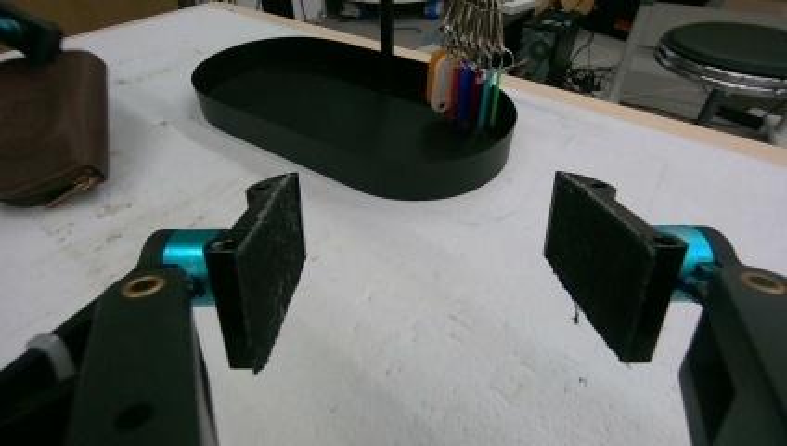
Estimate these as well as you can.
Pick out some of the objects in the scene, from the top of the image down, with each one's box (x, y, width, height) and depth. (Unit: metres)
- black round stool: [655, 22, 132, 104], 0.762 m
- black oval tray: [191, 37, 325, 164], 0.350 m
- brown leather pouch: [0, 50, 108, 156], 0.271 m
- colorful key tag: [429, 54, 24, 59], 0.303 m
- colorful key tag: [457, 67, 18, 58], 0.297 m
- colorful key tag: [468, 71, 16, 54], 0.293 m

